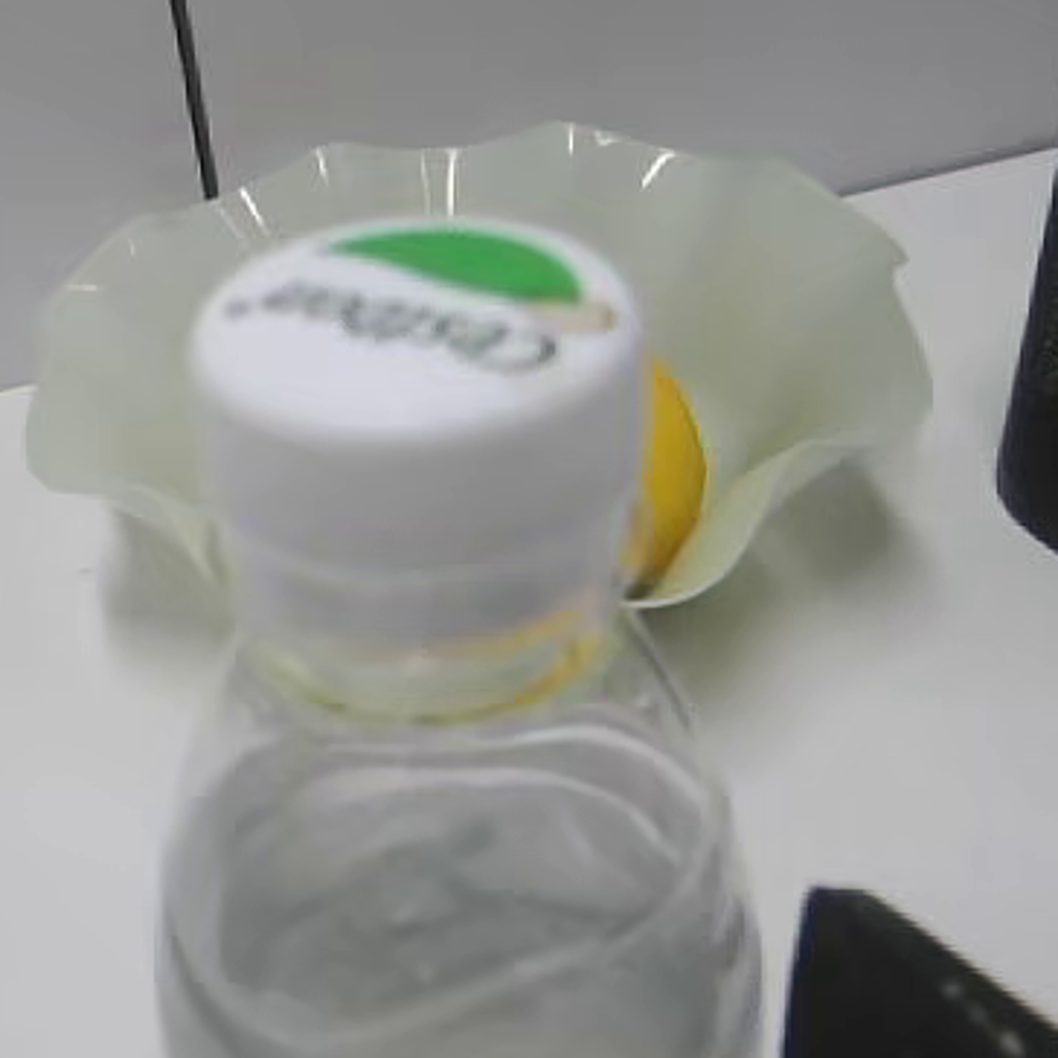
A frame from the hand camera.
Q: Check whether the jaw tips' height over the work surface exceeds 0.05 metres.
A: yes
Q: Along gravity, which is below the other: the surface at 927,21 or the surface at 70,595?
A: the surface at 70,595
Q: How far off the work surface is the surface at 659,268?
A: 0.030 metres
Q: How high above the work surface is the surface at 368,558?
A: 0.163 metres
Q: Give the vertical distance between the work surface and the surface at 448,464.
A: 0.169 metres
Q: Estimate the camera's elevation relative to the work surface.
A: 0.221 metres
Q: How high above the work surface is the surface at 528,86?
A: 0.053 metres
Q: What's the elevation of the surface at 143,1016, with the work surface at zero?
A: 0.000 metres
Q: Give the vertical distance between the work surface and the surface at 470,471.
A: 0.169 metres
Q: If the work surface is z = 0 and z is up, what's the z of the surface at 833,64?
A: 0.038 metres
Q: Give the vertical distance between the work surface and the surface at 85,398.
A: 0.045 metres
